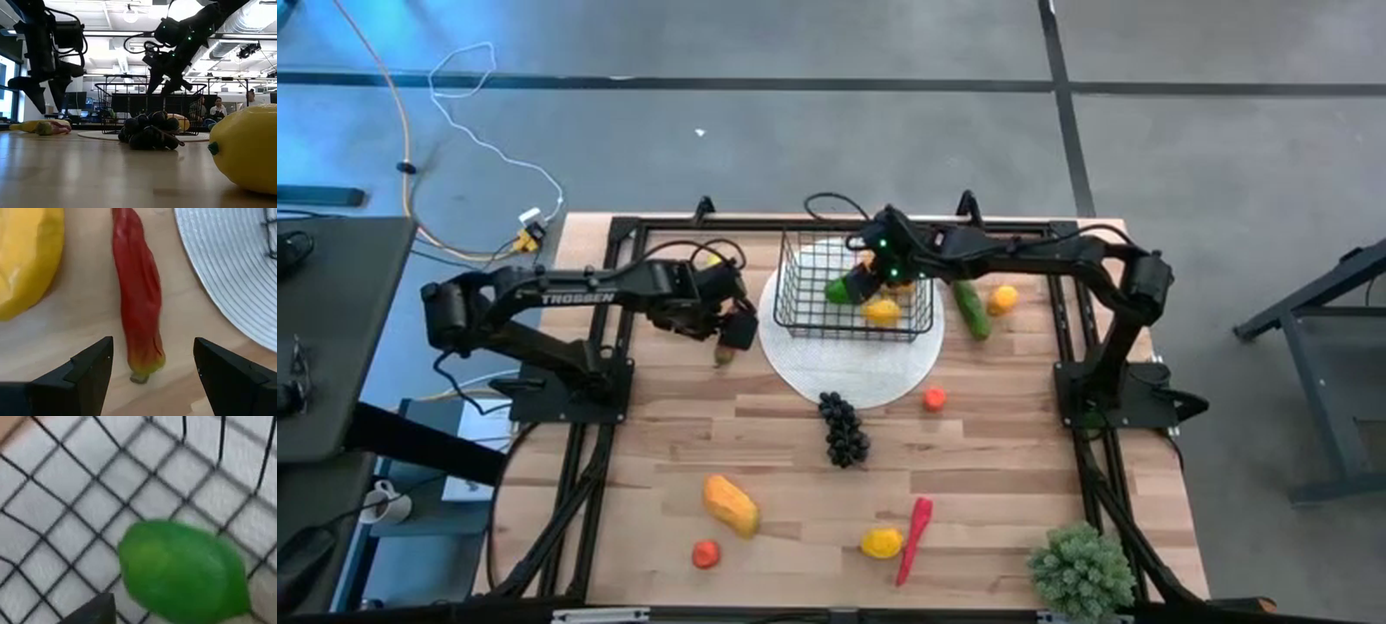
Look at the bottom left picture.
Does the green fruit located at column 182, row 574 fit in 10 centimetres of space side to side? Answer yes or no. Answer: yes
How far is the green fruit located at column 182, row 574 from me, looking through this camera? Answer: 18.0 centimetres
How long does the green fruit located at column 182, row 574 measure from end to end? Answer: 7.1 centimetres
